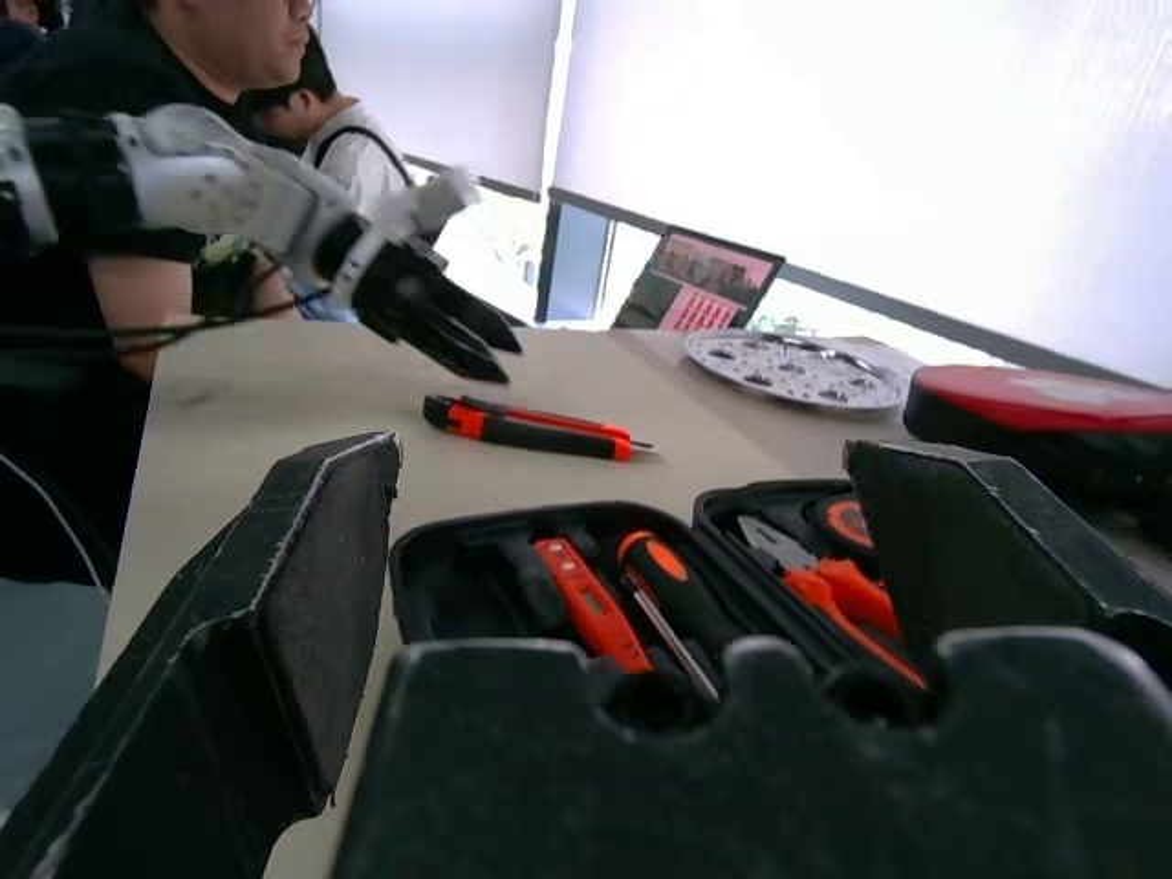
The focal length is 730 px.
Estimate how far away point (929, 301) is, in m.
0.917
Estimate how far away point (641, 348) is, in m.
0.709
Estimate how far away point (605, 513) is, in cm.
34.3
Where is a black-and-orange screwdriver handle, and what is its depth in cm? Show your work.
Pixel: (445, 412)
Endpoints: (423, 409), (631, 459)
Apparent size = √((631 − 423)² + (459 − 409)²) = 214 px
True size ≈ 13.4 cm
Depth = focal length × true size / apparent size = 730 × 13.4 / 214 = 45.7 cm
